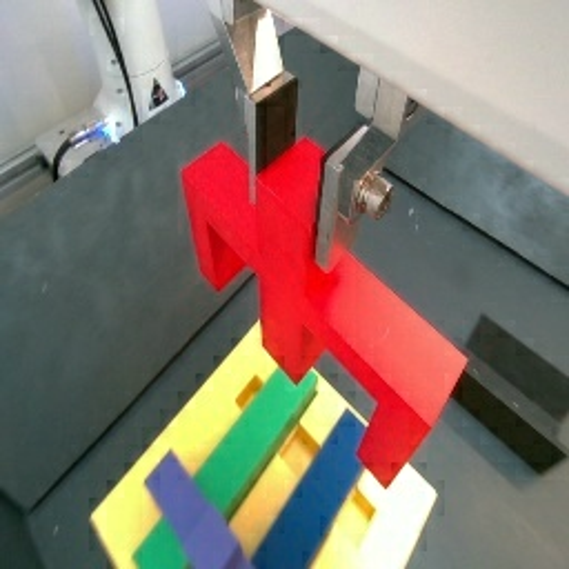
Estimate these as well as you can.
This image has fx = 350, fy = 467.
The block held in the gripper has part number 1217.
The green block at pixel column 258, row 436 from point column 483, row 541, distance? Measure in centimeters. Round it. 25
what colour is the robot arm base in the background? White
depth of the blue block at pixel column 323, row 494
Measure in centimeters. Round it. 30
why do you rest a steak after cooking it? Resting lets the juices settle back into the meat so less runs out when you cut it.
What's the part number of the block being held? The held block's part number is 1217.
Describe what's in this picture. A metal gripper is holding a red block with several legs above a yellow board fitted with coloured bars, with a black block off to the right on a dark grey surface.
